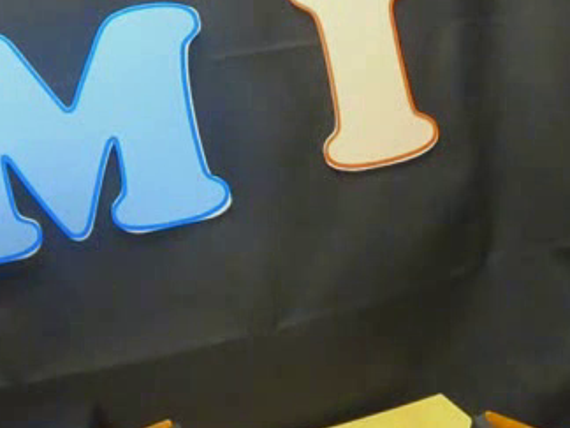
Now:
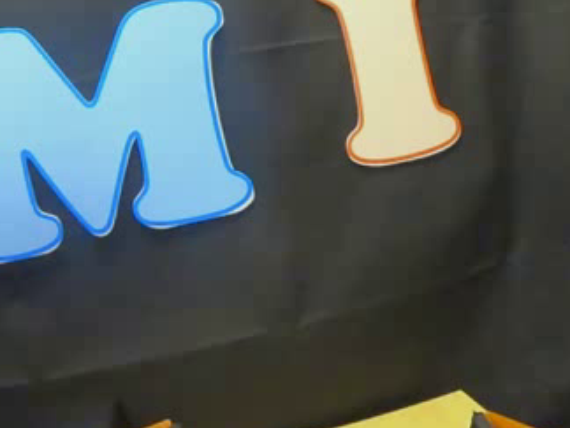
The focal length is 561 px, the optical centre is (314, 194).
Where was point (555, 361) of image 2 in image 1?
[536, 364]
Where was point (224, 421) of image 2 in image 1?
[203, 424]
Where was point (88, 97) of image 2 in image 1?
[67, 103]
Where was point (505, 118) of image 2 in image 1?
[484, 123]
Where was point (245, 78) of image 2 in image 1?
[222, 83]
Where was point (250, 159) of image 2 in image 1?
[227, 164]
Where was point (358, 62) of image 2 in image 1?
[334, 67]
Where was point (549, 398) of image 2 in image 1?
[532, 401]
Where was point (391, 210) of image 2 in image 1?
[369, 214]
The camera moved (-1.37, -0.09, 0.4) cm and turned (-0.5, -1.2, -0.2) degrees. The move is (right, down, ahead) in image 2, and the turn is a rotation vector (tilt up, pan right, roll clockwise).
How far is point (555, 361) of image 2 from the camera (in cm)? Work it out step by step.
In image 1: (536, 364)
Lens distortion: too large to triangulate
Depth by eye ≈ 73.0 cm
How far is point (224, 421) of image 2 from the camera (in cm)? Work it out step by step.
In image 1: (203, 424)
Lens distortion: too large to triangulate
Depth by eye ≈ 65.8 cm
